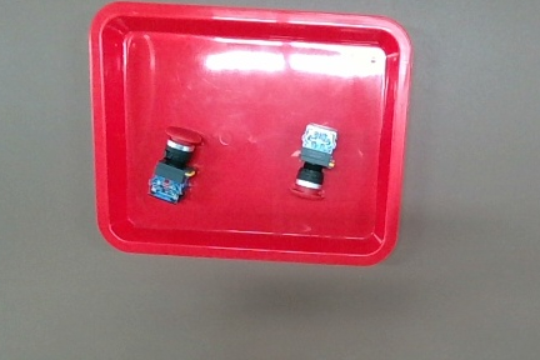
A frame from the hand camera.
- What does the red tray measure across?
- about 328mm
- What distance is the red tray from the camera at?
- about 525mm
